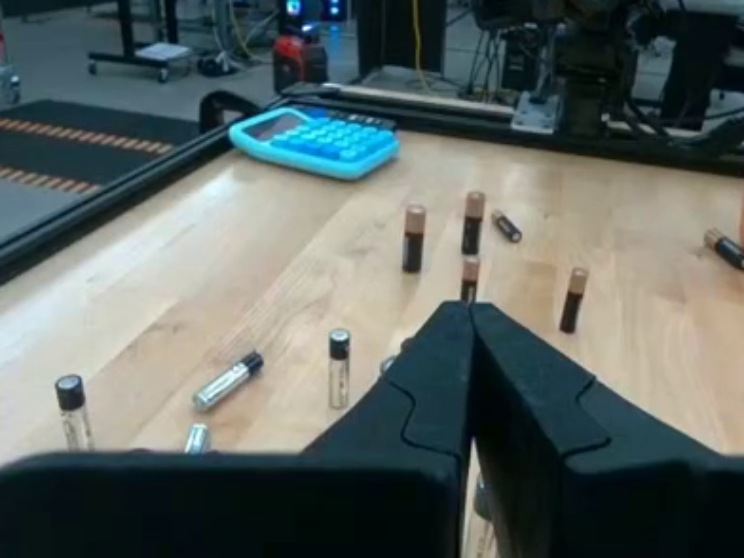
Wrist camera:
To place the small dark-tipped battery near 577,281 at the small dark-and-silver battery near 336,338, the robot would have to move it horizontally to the left in the image.
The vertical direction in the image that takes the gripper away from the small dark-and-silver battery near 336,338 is up.
